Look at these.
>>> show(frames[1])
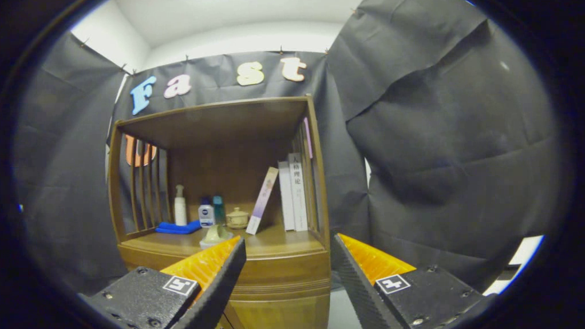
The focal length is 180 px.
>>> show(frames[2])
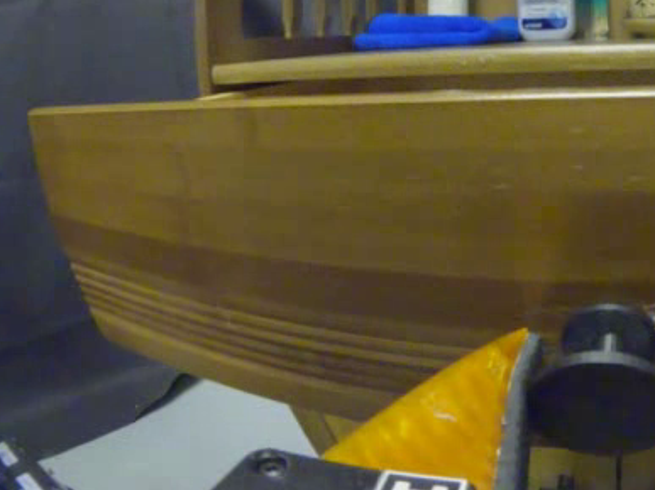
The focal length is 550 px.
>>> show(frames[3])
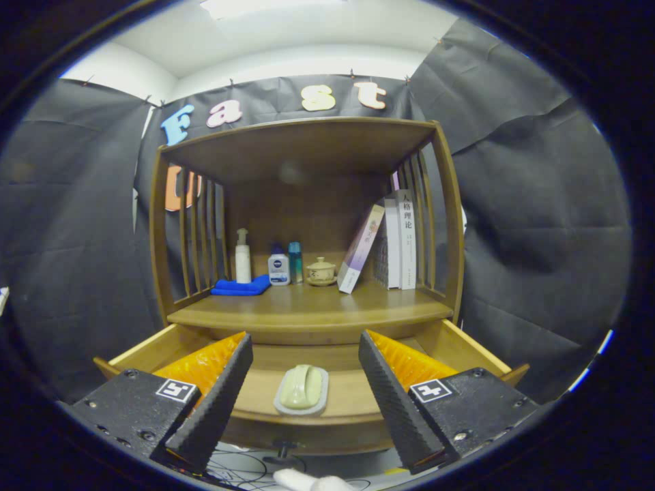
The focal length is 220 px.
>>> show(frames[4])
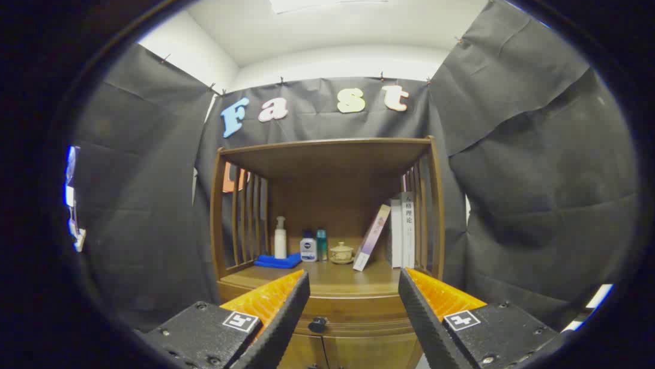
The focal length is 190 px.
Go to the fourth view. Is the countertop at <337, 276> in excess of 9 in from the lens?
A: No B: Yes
B

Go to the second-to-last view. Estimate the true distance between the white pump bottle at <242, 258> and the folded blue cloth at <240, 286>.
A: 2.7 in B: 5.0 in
B

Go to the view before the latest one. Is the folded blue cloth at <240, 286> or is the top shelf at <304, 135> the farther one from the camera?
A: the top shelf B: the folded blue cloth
B

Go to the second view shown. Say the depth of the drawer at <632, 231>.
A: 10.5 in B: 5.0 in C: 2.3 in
B

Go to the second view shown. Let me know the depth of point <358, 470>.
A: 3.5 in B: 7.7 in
A

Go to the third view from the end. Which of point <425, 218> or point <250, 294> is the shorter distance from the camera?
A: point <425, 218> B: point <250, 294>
A

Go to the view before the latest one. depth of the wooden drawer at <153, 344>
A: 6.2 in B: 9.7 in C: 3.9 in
B

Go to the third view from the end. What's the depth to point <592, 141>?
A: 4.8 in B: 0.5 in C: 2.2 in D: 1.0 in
A

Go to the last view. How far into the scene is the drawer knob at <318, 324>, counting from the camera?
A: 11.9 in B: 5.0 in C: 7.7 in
A

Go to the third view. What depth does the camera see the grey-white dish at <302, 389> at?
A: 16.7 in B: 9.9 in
B

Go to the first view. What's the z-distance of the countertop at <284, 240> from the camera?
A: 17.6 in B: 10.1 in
A

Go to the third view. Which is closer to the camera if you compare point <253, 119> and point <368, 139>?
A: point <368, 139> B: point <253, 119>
A

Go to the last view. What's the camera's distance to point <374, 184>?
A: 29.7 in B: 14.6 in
A

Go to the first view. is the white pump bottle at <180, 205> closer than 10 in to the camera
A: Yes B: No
B

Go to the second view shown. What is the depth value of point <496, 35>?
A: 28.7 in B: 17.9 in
B

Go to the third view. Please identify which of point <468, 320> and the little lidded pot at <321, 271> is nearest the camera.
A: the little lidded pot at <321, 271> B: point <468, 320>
A

